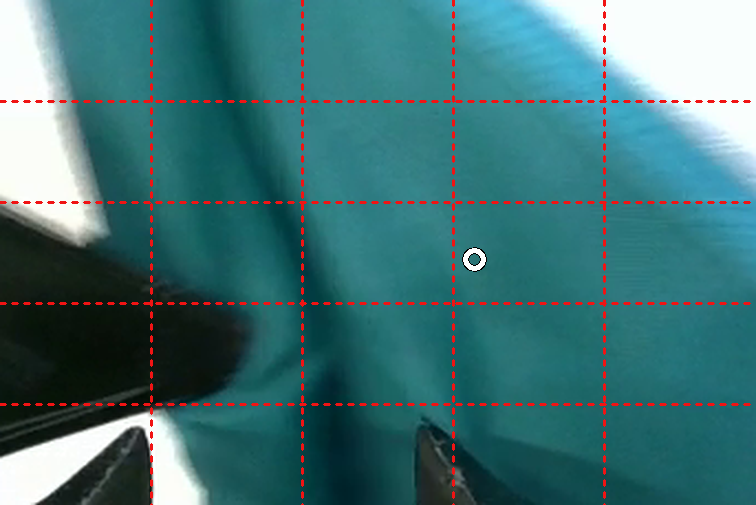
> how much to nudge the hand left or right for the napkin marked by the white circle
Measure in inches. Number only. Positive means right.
+1.2
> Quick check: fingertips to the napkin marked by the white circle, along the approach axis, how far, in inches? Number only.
0.5
